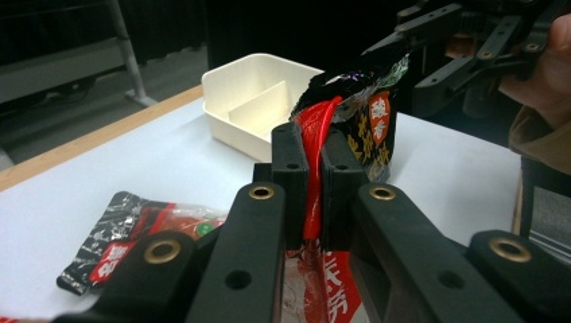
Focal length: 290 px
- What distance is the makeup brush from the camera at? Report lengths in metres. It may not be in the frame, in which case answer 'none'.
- none
- Let me know the depth of the spot at pixel column 94, row 53. Report lengths in metres.
- 1.566m from the camera.
